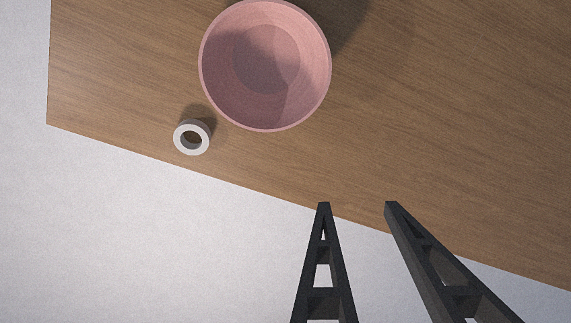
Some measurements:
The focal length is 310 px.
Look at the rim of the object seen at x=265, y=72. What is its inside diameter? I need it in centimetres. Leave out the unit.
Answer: 15
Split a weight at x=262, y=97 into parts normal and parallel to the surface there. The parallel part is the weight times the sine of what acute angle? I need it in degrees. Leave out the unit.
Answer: 43
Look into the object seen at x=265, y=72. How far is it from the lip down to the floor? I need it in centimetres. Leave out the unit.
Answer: 5
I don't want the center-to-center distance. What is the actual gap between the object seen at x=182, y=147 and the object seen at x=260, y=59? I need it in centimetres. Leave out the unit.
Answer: 6
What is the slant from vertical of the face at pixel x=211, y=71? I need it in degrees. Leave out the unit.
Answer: 26
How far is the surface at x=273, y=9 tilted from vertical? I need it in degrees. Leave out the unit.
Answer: 32
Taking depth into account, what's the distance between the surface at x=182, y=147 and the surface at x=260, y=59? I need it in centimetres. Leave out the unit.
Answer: 17
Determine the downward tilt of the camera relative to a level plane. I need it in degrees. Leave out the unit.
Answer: 58
